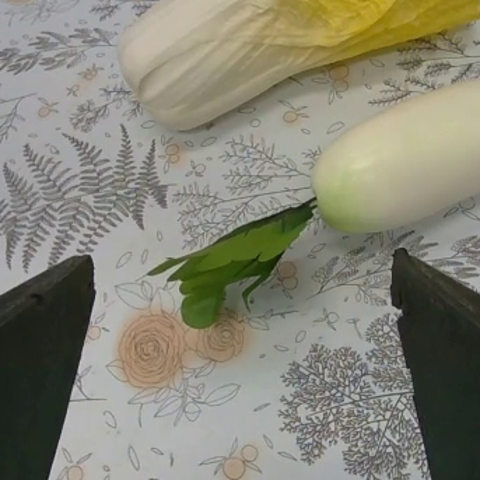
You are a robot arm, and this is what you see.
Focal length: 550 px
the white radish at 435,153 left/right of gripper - Right
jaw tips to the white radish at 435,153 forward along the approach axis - 0.10 meters
